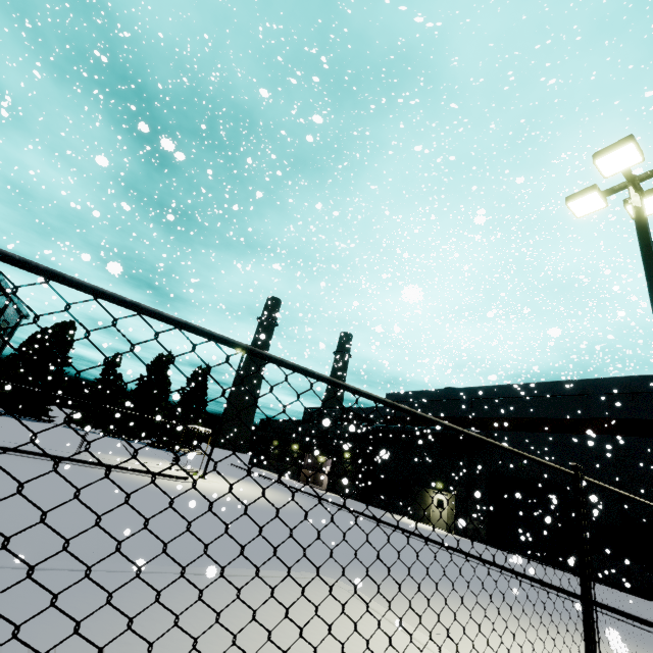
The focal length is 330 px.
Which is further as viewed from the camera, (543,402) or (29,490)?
(543,402)

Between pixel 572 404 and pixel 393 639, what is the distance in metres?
21.5

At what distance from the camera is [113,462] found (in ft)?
64.0

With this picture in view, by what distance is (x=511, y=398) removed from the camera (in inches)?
965

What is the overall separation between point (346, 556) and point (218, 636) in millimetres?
8210

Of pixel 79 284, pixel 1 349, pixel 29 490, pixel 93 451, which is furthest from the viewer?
pixel 1 349

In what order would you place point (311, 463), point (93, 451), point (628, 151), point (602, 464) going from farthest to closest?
1. point (311, 463)
2. point (93, 451)
3. point (602, 464)
4. point (628, 151)

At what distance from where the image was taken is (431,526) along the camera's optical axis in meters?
24.2

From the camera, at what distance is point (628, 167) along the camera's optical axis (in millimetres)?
7098

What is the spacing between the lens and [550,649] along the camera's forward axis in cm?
752

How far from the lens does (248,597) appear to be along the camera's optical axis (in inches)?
236

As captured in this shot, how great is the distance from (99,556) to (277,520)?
9.32 m

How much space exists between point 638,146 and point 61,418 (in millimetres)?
81533

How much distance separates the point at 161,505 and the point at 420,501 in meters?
21.8

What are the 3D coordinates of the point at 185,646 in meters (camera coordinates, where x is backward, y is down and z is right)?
(-4.18, 4.09, -1.81)

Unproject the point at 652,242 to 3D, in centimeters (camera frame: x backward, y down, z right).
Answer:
(-676, -174, 675)

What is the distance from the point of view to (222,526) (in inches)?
459

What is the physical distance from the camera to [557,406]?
21828mm

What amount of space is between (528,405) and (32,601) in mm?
26482

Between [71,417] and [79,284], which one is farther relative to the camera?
[71,417]

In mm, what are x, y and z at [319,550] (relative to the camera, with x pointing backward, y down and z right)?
(-11500, 7888, -234)

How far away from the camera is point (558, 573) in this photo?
1642cm

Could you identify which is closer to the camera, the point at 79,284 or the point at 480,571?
the point at 79,284
